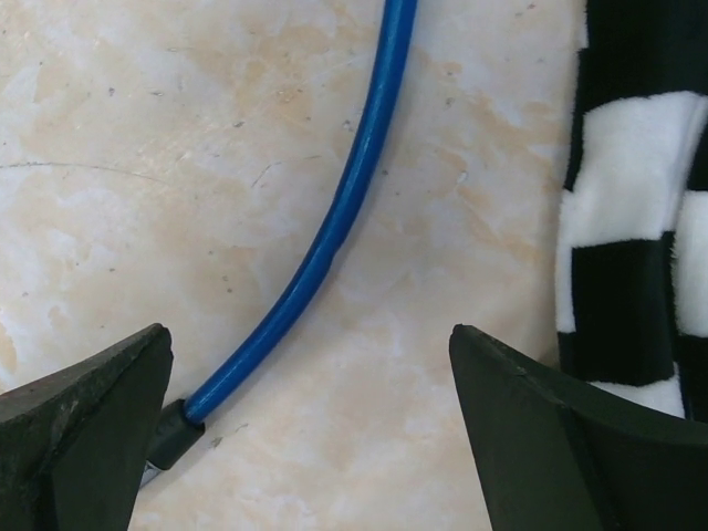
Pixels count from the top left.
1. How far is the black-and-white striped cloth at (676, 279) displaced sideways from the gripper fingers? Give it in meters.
Looks like 0.146 m right.
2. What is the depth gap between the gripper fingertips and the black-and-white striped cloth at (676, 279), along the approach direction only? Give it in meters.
It's 0.039 m.
